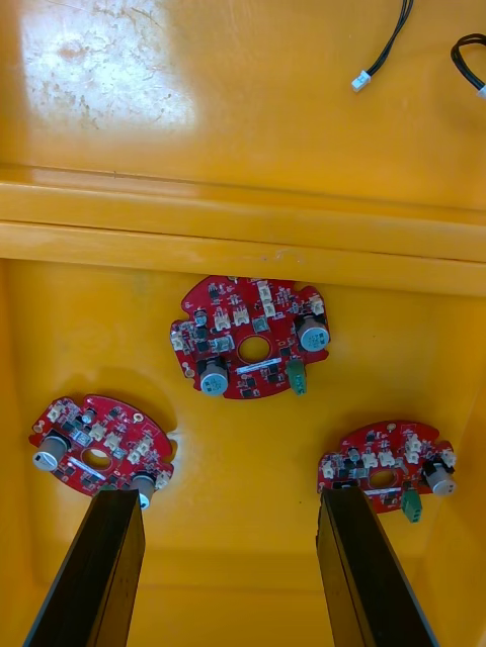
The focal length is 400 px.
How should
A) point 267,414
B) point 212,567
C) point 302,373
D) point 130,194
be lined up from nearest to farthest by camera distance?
point 130,194
point 302,373
point 267,414
point 212,567

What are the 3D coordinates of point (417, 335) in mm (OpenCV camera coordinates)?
(115, 13, 247)

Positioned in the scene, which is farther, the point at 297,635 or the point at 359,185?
the point at 297,635

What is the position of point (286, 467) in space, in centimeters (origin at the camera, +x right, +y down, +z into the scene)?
(3.7, 10.8, 27.9)

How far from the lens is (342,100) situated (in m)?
0.204

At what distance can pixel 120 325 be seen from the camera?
0.240 metres

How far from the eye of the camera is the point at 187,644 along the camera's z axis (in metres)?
0.292

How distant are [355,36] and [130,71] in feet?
0.373

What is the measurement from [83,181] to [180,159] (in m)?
0.052

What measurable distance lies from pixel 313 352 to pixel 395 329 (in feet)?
0.175

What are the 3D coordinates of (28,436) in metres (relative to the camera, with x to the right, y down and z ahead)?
(-0.136, 0.082, 0.263)

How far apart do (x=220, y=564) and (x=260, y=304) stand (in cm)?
22.1

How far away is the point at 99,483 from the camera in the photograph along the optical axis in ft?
0.893

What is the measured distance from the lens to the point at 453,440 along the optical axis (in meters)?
0.275

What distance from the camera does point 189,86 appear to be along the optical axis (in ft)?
0.657

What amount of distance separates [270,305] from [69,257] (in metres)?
0.109

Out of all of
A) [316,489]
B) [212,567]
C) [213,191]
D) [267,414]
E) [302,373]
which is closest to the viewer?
[213,191]

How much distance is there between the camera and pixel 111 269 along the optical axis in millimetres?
229

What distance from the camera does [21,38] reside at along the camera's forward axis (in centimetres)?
19.1

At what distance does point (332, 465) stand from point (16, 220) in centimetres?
23.0

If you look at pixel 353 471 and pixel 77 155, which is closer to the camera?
pixel 77 155

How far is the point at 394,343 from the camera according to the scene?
0.249 meters

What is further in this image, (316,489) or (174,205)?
(316,489)
